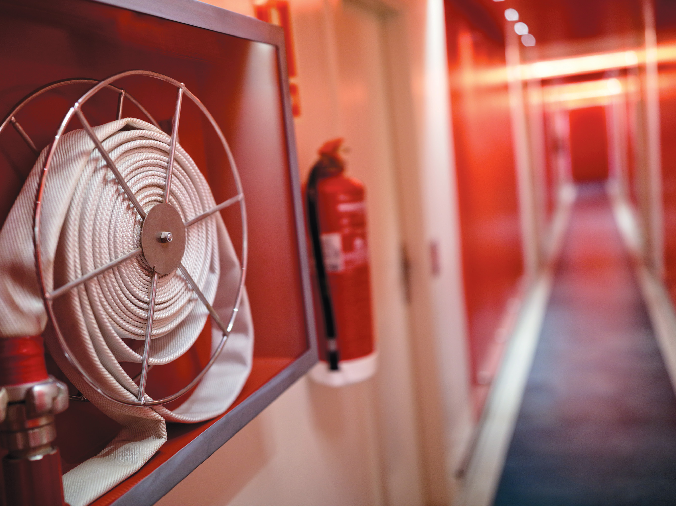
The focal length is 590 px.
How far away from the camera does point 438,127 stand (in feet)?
9.66

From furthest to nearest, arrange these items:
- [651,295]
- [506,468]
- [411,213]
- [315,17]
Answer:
[651,295]
[506,468]
[411,213]
[315,17]

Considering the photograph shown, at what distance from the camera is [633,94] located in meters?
8.88

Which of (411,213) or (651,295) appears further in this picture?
(651,295)

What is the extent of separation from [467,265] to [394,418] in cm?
141

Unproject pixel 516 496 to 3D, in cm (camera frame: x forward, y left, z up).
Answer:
(277, -83, -113)

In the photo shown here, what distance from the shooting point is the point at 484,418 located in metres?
3.59

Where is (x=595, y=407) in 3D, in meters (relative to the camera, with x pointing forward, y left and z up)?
(3.58, -1.55, -0.93)

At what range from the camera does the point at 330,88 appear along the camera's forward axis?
1.83m

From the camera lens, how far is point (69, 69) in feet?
2.70

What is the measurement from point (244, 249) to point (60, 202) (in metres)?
0.40

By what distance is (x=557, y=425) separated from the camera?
342 cm

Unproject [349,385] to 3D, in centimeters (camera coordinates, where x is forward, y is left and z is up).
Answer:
(194, -4, -43)

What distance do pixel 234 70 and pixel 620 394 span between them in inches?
138

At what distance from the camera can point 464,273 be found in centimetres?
347

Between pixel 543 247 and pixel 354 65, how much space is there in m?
7.16

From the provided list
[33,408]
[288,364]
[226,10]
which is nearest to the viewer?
[33,408]

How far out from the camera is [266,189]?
48.0 inches

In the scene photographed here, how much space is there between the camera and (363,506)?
197 centimetres

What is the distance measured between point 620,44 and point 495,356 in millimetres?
6171

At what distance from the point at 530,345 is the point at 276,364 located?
13.8 feet

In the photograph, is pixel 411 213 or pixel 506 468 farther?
pixel 506 468

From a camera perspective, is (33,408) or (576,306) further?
(576,306)
